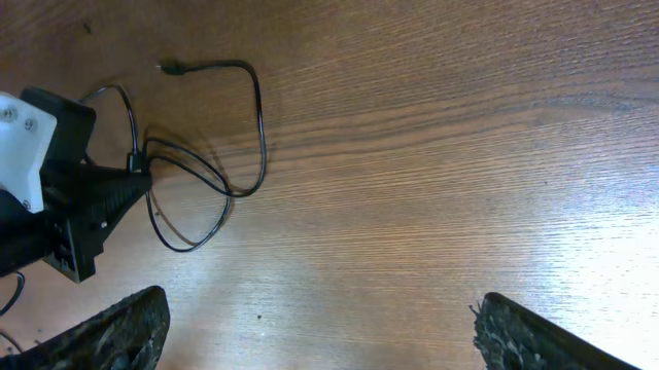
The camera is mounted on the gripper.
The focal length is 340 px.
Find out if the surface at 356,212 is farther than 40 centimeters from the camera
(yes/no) no
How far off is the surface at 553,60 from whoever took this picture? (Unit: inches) Roughly 7.5 inches from the viewpoint.
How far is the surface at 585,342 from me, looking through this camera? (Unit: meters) Approximately 0.065 meters.
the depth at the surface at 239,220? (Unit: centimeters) Estimated at 31.0 centimeters.
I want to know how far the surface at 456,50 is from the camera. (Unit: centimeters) About 20.6 centimeters from the camera.
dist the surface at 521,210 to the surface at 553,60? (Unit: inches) Estimated: 3.8 inches.
